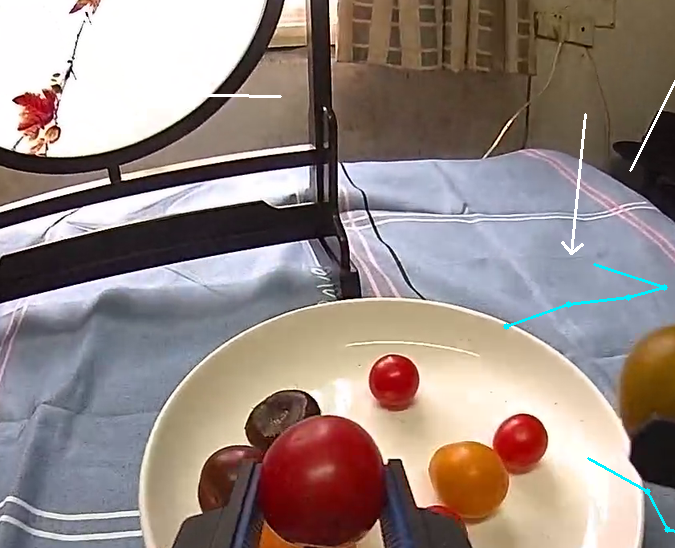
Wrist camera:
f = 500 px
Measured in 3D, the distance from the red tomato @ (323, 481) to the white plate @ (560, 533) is 18.1 cm.
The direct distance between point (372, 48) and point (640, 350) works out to 92.4 cm.
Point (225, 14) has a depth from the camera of 33.5 cm.
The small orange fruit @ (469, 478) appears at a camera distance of 20.9 cm.
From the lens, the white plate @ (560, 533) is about 20.7 cm away.
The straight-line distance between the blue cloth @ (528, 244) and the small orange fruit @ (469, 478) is 33.2 cm.
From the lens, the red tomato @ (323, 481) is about 10.0 cm away.
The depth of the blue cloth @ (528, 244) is 48.4 cm.
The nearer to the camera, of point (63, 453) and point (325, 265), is point (63, 453).
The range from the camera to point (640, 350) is 11.2 cm.
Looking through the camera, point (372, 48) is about 90.9 cm away.
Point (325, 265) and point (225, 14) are 23.1 cm apart.
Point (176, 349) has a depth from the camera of 34.8 cm.
